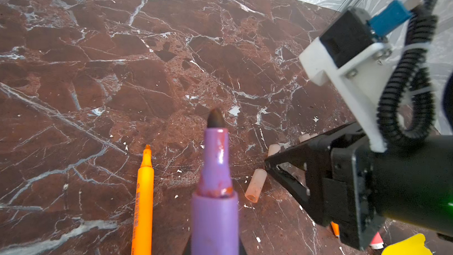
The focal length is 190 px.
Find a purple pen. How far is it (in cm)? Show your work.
Pixel: (215, 224)
Opposite edges: (192, 206), (238, 206)
Apparent size = 238 − 192 = 46 px
Actual size ≈ 1.4 cm
Depth = focal length × actual size ÷ apparent size = 190 × 1.4 ÷ 46 = 5.8 cm
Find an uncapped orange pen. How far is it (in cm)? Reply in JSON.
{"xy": [141, 224], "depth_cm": 16.1}
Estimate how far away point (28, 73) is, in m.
0.20
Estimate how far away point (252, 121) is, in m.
0.28
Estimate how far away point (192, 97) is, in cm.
26.3
